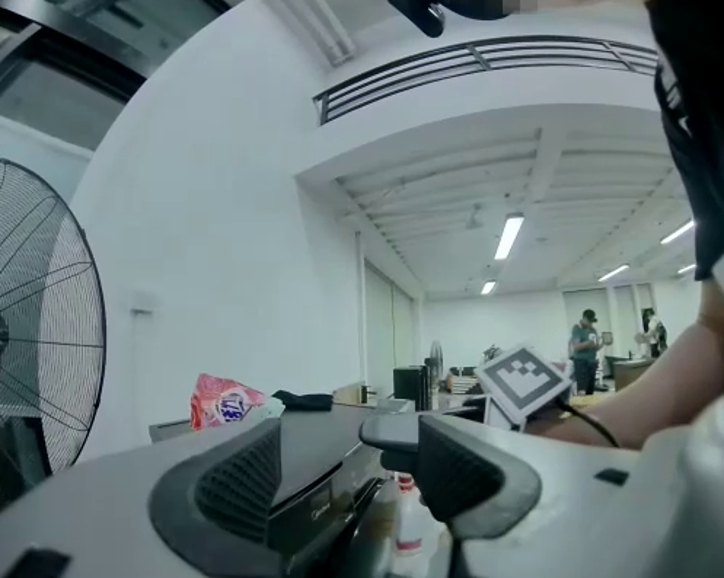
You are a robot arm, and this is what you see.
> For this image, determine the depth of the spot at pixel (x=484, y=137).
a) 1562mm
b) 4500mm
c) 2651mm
a
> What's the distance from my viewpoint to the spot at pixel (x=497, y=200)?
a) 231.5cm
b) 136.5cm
a
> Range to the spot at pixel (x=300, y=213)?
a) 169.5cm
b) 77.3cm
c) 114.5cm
a
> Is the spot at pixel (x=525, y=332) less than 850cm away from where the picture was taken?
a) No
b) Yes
b
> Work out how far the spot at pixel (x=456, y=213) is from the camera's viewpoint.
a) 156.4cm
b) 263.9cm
b
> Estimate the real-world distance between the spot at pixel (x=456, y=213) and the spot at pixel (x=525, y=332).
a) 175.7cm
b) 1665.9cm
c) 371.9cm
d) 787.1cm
c
